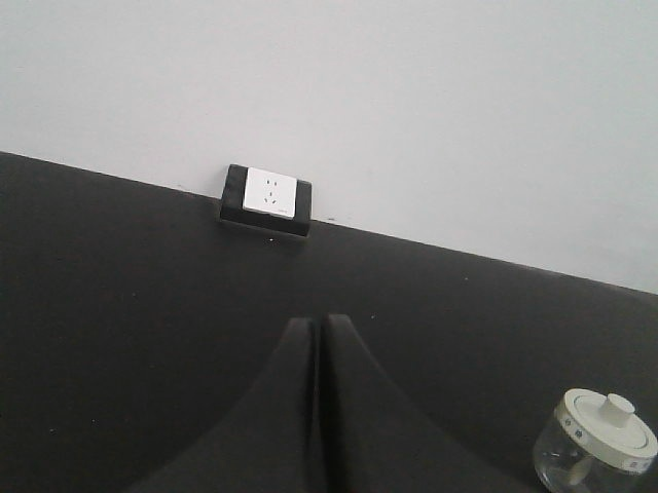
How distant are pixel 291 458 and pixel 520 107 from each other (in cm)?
93.3

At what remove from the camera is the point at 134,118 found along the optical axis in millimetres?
809

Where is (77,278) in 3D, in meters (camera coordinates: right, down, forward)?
(-0.262, 0.060, 0.550)

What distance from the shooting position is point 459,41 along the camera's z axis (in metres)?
0.828

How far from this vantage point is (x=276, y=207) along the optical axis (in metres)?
0.820

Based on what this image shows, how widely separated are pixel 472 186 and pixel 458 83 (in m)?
0.196

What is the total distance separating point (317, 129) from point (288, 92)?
0.079 m

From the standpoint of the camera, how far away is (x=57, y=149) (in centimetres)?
81.1

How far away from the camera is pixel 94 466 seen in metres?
0.354

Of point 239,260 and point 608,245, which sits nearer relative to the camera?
point 239,260

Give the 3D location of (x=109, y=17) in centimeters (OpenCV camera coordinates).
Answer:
(-30.8, -30.1, 74.5)

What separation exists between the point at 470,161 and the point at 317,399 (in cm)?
83.7

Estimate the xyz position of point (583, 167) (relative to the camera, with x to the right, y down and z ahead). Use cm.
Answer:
(49.8, -10.5, 96.6)

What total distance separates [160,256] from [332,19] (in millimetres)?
445

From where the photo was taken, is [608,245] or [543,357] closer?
[543,357]

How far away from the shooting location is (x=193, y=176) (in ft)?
2.828

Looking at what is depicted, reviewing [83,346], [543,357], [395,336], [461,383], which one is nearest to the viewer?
[83,346]

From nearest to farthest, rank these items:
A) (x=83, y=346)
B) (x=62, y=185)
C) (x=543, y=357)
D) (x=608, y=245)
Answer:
(x=83, y=346) → (x=543, y=357) → (x=62, y=185) → (x=608, y=245)

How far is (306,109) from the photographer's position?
843mm

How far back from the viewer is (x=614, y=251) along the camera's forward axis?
3.489 feet

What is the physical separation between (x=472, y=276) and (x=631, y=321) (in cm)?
30.6

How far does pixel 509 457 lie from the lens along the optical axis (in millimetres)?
489
